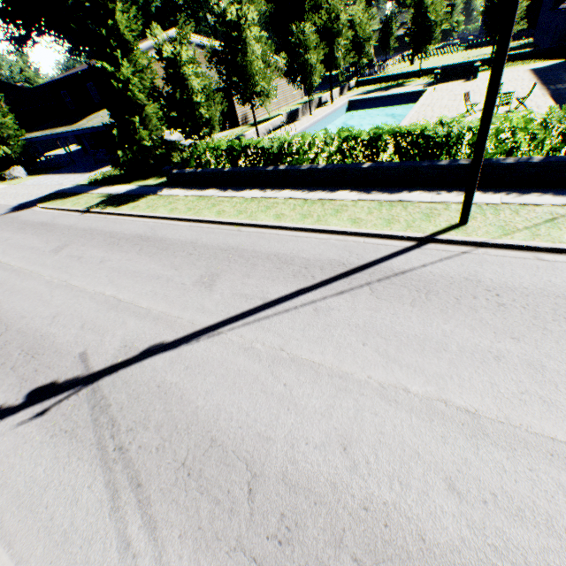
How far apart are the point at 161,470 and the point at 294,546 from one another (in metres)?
2.08

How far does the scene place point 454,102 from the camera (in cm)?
1944

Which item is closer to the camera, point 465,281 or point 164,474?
point 164,474

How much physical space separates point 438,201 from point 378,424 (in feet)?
23.7

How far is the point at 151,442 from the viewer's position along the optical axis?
14.4ft

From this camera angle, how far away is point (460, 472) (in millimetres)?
3387

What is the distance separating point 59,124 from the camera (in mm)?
28812

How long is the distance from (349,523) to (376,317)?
3.29m

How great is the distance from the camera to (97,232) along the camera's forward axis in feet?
39.8

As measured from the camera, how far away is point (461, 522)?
305 cm

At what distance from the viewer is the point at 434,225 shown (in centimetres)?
753

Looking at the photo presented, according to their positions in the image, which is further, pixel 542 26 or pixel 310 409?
pixel 542 26

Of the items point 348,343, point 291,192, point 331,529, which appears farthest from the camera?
point 291,192

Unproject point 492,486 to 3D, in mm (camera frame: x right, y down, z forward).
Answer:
(2388, 2327, 3230)

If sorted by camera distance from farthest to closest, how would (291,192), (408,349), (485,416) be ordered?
(291,192)
(408,349)
(485,416)

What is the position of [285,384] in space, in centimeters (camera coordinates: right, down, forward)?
(4, 170, 475)

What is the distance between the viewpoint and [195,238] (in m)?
9.88

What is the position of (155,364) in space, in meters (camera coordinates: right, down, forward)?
(-2.53, 1.62, 5.61)

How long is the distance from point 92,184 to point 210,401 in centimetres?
2074

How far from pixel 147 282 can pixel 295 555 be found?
23.3 feet

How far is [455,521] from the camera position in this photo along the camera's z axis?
3.06m

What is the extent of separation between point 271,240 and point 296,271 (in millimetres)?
2032

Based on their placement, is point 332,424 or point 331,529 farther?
point 332,424
